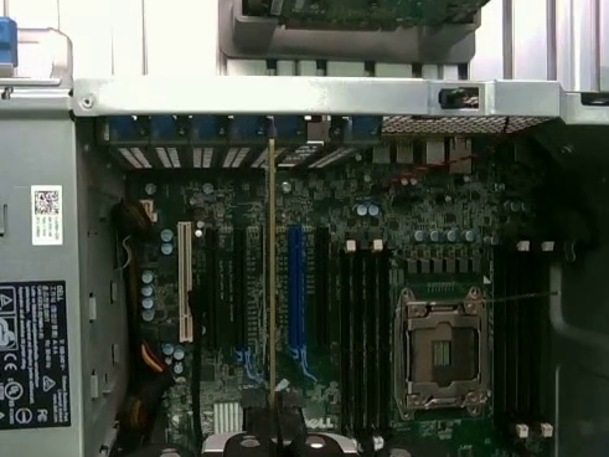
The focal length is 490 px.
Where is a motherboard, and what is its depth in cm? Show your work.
Position in the image: (409, 283)
Opposite edges: (140, 319), (547, 319)
Size in the image = 547 − 140 = 407 px
True size ≈ 31.9 cm
Distance from the camera = focal length × true size ÷ size in the image = 490 × 31.9 ÷ 407 = 38.4 cm
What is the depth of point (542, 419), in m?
0.379
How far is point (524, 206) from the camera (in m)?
0.383
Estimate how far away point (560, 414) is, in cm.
38.1
